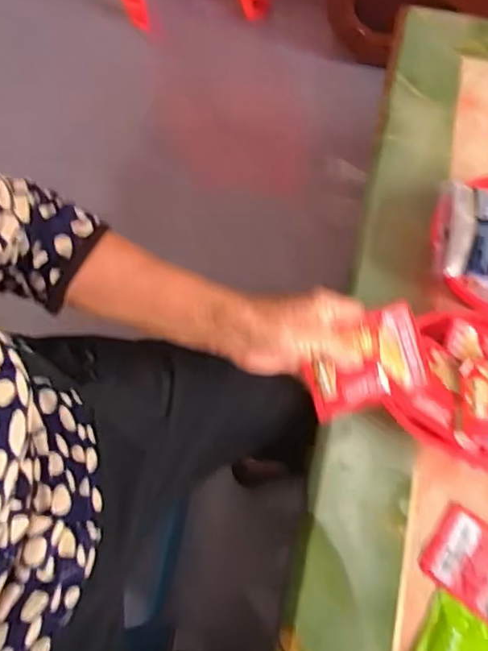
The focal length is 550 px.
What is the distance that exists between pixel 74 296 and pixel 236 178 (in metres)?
1.27

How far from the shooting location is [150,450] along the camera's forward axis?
0.53 meters

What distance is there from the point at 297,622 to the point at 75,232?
394 millimetres

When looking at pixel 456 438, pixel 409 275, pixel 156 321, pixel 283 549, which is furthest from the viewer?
pixel 283 549

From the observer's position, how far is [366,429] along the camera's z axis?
57.1 cm

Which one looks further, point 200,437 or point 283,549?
point 283,549

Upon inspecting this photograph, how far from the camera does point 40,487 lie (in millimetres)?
401

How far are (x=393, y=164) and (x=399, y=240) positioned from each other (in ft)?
0.38

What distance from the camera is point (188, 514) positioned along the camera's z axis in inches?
41.81

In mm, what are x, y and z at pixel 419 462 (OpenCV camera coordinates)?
(178, 133, 555)

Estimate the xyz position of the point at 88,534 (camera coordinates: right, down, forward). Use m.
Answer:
(-0.108, 0.145, 0.429)

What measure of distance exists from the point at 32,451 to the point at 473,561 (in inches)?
15.57

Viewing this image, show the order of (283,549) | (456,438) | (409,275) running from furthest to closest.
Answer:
(283,549), (409,275), (456,438)

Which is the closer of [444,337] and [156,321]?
[156,321]

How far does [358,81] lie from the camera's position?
133.4 centimetres

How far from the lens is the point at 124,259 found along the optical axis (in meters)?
0.41

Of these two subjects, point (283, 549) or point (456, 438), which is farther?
point (283, 549)

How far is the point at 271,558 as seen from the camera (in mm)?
994

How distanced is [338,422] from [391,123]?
39.3 cm

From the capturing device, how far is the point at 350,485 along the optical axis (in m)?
0.56

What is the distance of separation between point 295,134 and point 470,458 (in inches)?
47.82

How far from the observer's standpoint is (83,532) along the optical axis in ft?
1.40

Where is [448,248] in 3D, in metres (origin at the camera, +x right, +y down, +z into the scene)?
(0.221, -0.084, 0.564)
